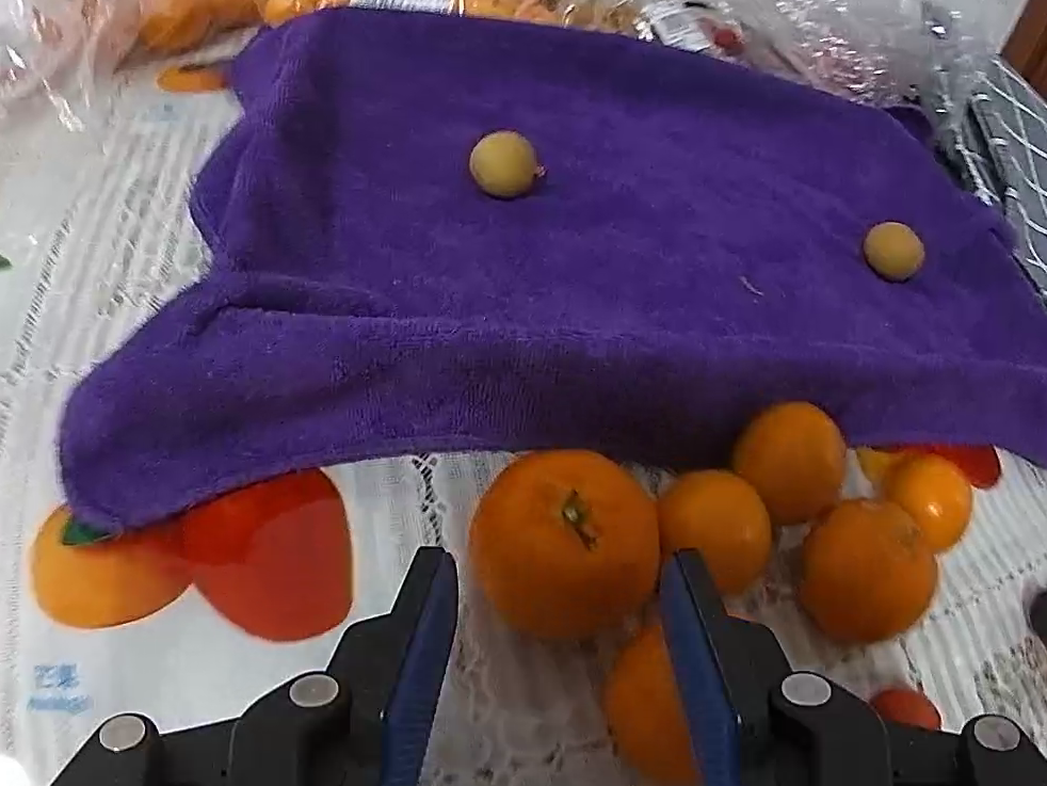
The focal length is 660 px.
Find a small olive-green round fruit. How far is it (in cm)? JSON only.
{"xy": [506, 166], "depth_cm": 22.1}
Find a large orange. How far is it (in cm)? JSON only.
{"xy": [560, 532], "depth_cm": 12.7}
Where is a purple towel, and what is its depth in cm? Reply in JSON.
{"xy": [678, 282], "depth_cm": 22.7}
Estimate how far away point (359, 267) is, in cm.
19.3
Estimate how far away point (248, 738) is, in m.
0.06
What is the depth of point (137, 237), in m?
0.19
